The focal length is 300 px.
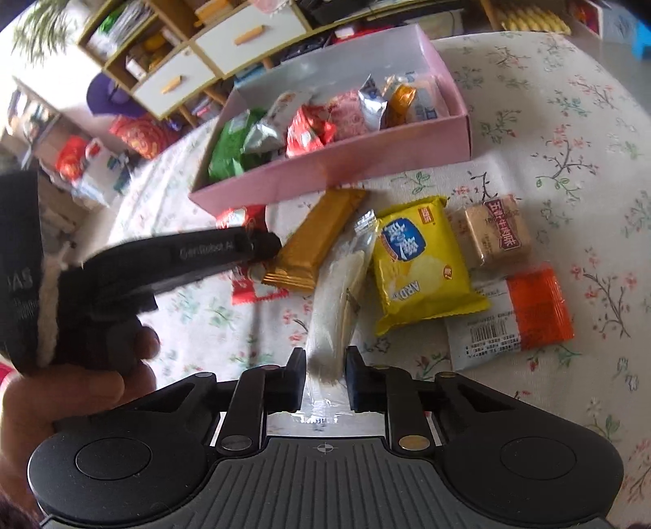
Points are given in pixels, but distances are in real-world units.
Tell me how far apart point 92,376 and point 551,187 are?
0.29m

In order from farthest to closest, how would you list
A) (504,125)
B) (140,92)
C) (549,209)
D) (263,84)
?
(140,92) → (263,84) → (504,125) → (549,209)

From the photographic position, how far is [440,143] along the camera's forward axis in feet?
0.62

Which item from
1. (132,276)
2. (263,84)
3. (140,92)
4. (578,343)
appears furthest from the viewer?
(140,92)

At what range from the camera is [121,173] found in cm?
139.1

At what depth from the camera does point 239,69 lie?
2.907 ft

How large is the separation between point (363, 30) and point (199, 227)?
0.93 m

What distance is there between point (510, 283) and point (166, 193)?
430 millimetres

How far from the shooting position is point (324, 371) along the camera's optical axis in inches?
4.79

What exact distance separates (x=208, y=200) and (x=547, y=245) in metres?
0.28

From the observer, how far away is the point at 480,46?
9.52 inches

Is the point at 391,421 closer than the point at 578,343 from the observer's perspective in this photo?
Yes

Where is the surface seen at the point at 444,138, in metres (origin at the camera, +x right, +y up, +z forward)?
(0.082, 0.099, 0.184)

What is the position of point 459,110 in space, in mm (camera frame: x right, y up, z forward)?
(93, 119, 173)

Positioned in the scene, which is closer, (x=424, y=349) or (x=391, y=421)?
(x=391, y=421)

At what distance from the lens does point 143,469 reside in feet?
0.14

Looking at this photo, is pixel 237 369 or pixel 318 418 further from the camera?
pixel 237 369

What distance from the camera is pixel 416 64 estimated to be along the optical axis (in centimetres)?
26.7

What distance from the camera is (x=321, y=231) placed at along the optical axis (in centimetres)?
20.2

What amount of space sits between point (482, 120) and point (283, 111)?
180 millimetres

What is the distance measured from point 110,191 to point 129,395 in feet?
6.08

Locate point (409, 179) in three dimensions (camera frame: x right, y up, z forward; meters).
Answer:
(0.063, 0.077, 0.215)

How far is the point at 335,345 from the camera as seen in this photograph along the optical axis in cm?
12.5
